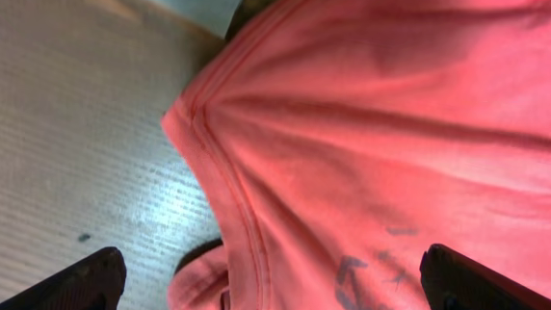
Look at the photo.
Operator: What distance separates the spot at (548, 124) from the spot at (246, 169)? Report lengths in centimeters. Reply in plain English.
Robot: Roughly 18.3 cm.
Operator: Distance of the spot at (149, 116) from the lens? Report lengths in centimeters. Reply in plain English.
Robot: About 16.8 cm from the camera.
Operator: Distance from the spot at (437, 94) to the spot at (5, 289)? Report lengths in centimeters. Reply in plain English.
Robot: I'd say 27.7 cm.
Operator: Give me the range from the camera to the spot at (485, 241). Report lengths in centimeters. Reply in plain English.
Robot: Maybe 20.6 cm.
